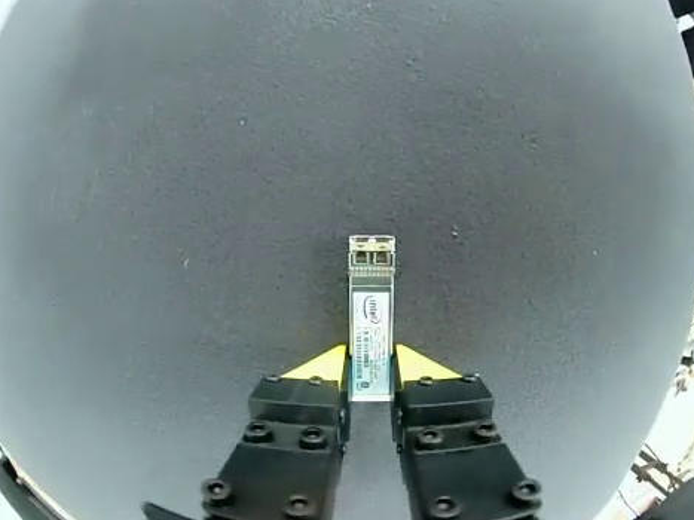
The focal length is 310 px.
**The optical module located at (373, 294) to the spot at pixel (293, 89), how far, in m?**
0.076 m

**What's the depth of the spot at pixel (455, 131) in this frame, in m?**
0.099 m

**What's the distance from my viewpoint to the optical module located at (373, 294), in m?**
0.097 m

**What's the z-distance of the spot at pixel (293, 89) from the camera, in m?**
0.099 m

